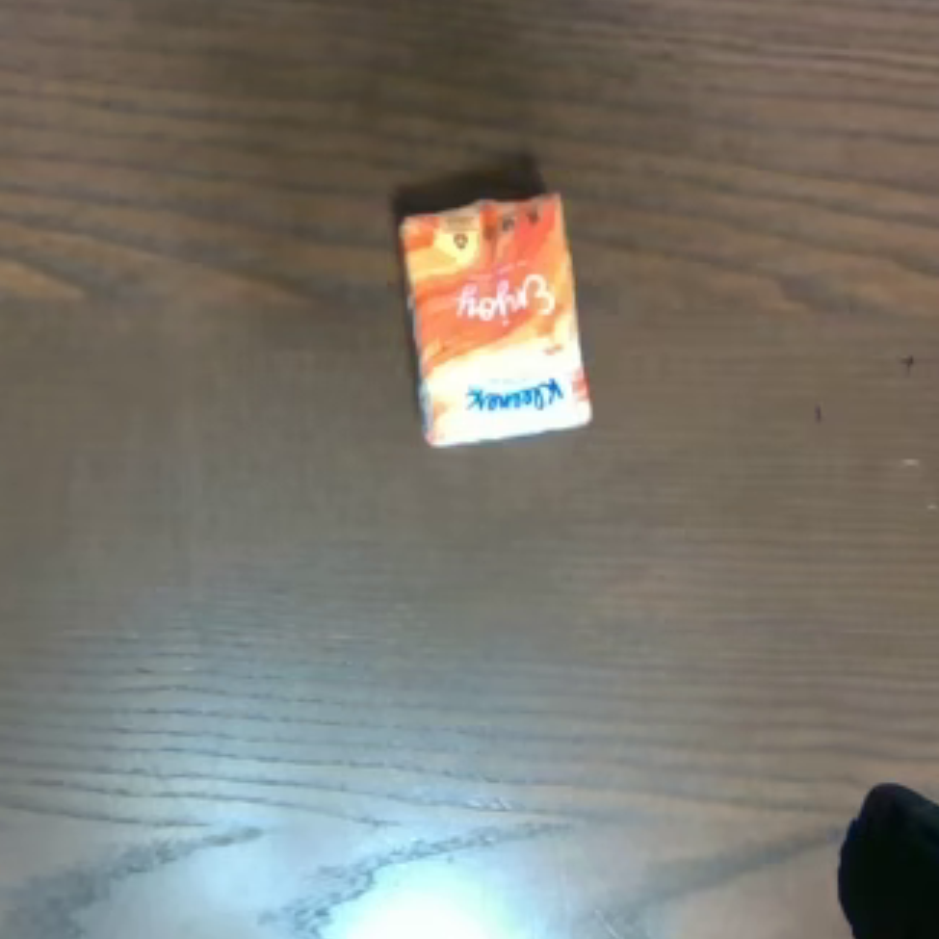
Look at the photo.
Input: What is the current distance between the fingertips and the orange packet?
Output: approximately 23.2 centimeters
